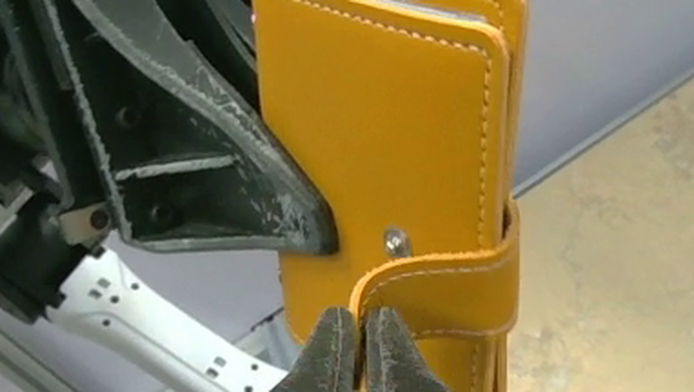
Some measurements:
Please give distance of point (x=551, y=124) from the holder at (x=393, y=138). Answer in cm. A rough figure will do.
The distance is about 77 cm.
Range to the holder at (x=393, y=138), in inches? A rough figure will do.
6 in, roughly.
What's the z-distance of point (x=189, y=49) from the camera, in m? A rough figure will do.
Its depth is about 0.21 m.
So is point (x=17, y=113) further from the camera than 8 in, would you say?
yep
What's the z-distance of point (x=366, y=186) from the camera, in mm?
About 177 mm.
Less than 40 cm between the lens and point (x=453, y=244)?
yep
